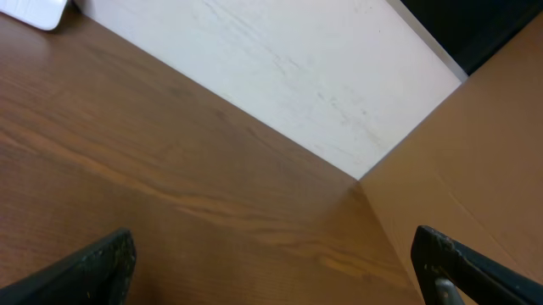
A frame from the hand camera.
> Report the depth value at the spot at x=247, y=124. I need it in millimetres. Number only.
570
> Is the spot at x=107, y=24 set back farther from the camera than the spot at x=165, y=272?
yes
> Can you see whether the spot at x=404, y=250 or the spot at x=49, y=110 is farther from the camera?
spot at x=404, y=250
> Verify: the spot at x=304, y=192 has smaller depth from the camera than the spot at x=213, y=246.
no
